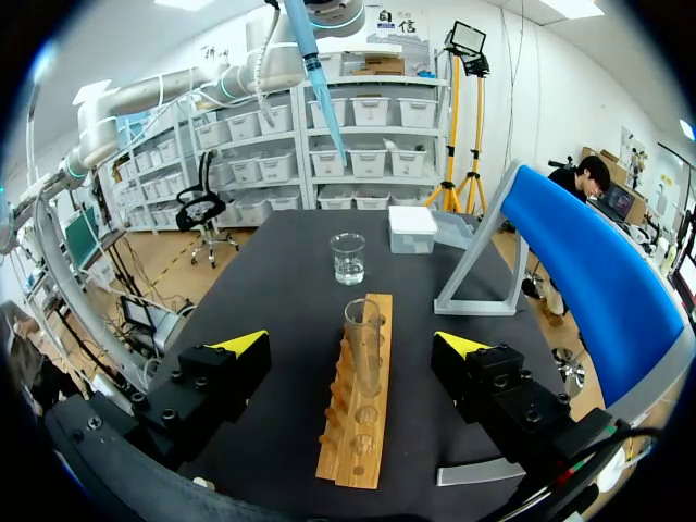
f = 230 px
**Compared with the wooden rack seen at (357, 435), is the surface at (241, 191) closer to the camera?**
no

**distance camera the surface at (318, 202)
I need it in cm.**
~205 cm

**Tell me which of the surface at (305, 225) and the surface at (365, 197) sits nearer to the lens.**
the surface at (305, 225)

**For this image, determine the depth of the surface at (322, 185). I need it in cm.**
~217 cm

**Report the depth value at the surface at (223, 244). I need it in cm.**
~208 cm

